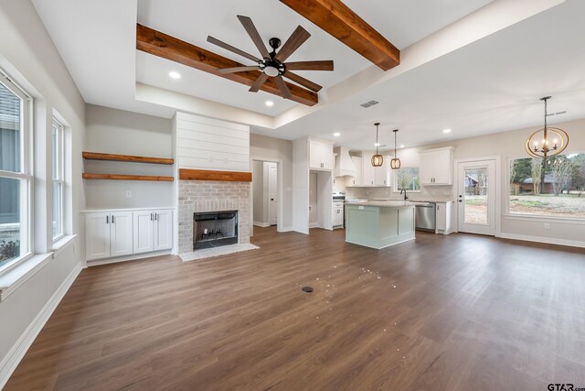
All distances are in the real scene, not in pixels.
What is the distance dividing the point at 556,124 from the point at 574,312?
5.14 meters

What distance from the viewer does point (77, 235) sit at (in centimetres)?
317

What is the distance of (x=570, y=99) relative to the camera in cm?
371

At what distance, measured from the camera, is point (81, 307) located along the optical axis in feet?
7.50

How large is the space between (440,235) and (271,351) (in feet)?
19.9

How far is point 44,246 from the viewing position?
6.96 ft

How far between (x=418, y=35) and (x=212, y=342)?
3.87m

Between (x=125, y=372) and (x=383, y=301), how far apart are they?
233 cm

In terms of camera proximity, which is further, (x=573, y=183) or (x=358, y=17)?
(x=573, y=183)

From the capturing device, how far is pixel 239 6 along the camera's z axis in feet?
7.32

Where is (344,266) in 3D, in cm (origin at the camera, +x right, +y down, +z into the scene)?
(84, 114, 355)

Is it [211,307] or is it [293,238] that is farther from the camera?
[293,238]

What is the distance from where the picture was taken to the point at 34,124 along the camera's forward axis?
2066mm

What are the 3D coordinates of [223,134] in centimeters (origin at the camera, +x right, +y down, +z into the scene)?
(-149, -132, 473)

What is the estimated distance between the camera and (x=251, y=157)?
5996 millimetres

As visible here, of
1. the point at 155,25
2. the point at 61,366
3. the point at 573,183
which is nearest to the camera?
the point at 61,366

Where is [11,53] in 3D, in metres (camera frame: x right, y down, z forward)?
(-2.01, -1.01, 1.57)

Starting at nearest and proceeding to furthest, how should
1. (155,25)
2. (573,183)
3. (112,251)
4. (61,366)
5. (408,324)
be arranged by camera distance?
(61,366) → (408,324) → (155,25) → (112,251) → (573,183)

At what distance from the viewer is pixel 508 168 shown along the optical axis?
18.6ft

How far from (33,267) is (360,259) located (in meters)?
3.95

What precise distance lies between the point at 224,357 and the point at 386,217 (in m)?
4.04

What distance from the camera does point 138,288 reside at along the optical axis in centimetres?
274

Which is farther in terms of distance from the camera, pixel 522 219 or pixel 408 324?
pixel 522 219
